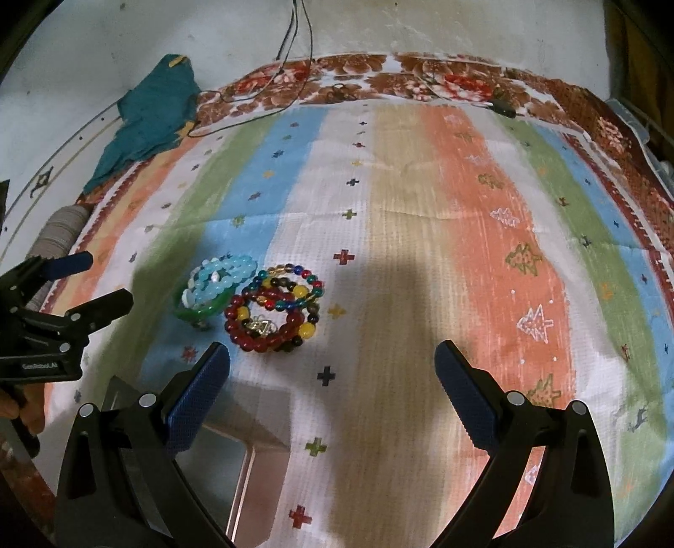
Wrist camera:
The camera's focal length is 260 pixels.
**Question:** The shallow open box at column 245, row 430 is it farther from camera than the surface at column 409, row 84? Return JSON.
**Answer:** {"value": false}

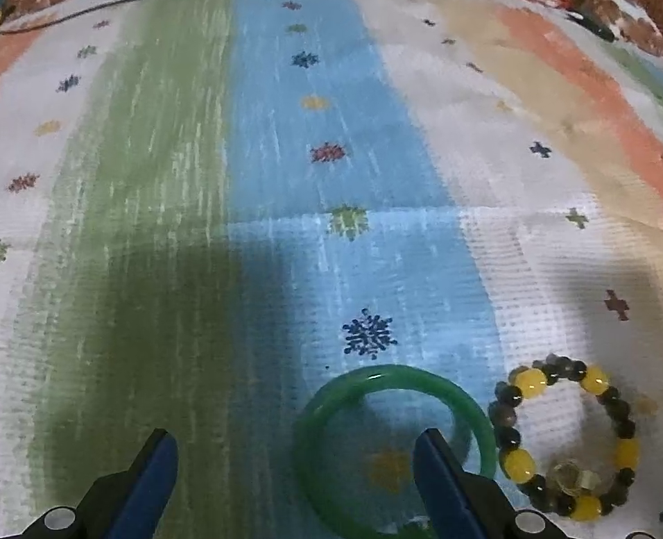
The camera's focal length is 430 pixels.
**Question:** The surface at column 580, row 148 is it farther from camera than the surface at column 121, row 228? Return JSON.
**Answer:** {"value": true}

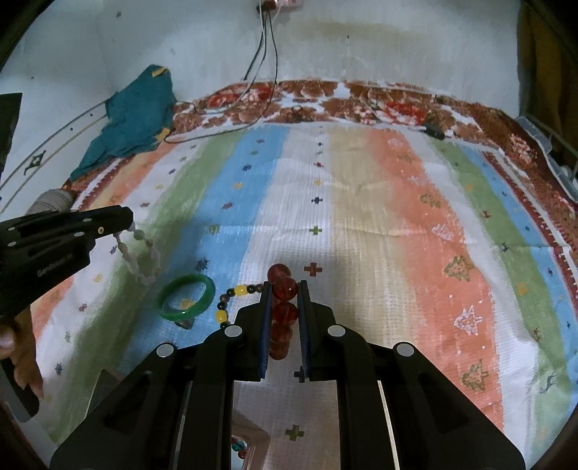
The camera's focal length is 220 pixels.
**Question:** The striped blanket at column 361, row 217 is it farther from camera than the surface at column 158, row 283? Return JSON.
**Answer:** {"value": true}

